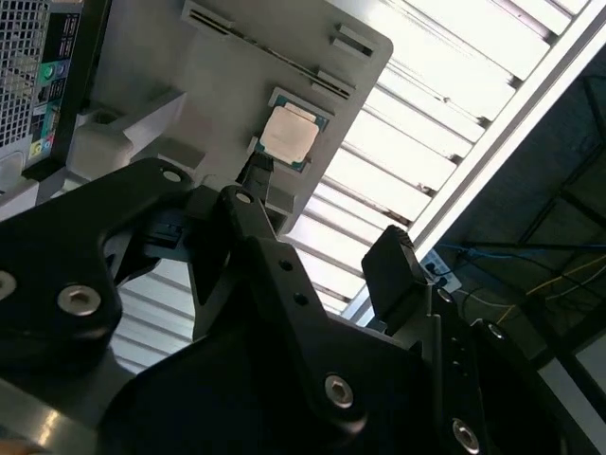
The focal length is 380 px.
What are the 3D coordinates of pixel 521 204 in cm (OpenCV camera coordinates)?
(73.8, -6.9, 125.0)

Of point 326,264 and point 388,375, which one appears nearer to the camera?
point 388,375

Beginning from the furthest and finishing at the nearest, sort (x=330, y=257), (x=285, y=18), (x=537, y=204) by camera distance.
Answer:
(x=537, y=204) > (x=330, y=257) > (x=285, y=18)

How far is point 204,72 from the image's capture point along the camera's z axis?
316 mm

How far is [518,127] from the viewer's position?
0.34 metres

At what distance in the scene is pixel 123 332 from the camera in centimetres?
47.5

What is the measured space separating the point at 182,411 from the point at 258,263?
35 mm

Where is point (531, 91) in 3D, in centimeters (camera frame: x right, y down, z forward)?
(19.9, -11.5, 32.1)

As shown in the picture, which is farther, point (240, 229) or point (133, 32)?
point (133, 32)

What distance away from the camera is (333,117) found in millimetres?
320

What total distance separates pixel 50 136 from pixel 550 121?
4.176ft

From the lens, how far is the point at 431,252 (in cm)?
132.8

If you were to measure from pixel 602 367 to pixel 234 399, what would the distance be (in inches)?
56.17

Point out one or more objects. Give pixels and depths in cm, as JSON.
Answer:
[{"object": "cpu", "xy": [289, 136], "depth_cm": 32.6}]

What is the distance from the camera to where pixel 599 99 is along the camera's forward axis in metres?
1.08

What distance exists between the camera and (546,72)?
313 mm

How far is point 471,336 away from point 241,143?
11.19 inches

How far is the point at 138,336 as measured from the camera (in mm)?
478
